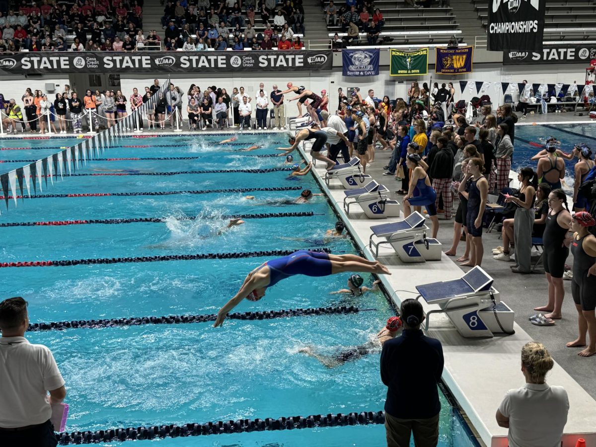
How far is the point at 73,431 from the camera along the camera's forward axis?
15.3 feet

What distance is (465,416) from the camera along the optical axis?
170 inches

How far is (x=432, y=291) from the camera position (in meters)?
5.39

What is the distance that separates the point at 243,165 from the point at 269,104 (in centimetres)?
829

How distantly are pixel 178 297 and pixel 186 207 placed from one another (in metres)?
4.13

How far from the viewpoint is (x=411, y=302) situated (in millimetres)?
3295

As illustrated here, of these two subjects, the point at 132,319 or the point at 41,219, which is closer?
the point at 132,319

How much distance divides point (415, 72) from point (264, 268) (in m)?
19.8

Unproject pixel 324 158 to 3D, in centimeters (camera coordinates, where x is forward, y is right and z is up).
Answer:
(1184, 53, 129)

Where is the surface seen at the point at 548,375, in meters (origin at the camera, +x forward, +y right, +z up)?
(4.51, 1.90, -1.15)

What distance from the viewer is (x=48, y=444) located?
3227 millimetres

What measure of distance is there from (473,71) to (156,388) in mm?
21555

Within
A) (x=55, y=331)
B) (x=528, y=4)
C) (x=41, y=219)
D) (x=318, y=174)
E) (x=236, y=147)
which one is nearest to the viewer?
(x=55, y=331)

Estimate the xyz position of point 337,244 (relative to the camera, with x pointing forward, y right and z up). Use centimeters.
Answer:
(871, 59, -30)

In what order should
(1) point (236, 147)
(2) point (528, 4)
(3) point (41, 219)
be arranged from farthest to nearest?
(1) point (236, 147) → (3) point (41, 219) → (2) point (528, 4)

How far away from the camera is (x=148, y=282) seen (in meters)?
7.70

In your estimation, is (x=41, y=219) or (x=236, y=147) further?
(x=236, y=147)

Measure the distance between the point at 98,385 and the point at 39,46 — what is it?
2082 centimetres

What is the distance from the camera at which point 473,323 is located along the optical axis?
206 inches

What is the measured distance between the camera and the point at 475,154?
7.05 meters

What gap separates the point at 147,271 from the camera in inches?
318

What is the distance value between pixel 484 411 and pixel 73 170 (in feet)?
41.5

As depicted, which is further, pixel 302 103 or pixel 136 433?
pixel 302 103
